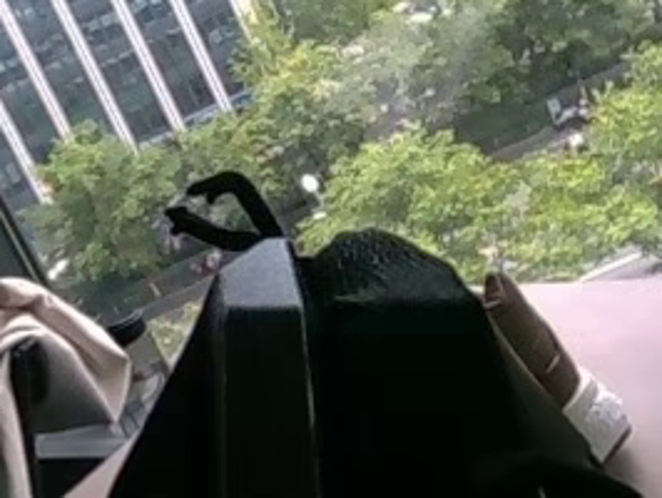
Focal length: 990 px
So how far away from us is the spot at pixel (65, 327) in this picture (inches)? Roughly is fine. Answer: I'd estimate 42 inches.
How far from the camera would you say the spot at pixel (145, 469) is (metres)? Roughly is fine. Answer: Estimated at 0.07 metres.
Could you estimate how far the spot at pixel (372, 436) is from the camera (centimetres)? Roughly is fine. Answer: It's about 7 centimetres away.
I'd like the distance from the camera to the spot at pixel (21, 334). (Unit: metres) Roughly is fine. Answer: That's 0.99 metres.
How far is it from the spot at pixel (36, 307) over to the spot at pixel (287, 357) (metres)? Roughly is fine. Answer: About 1.01 metres, straight-line.
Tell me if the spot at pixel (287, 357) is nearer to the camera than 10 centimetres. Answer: Yes.
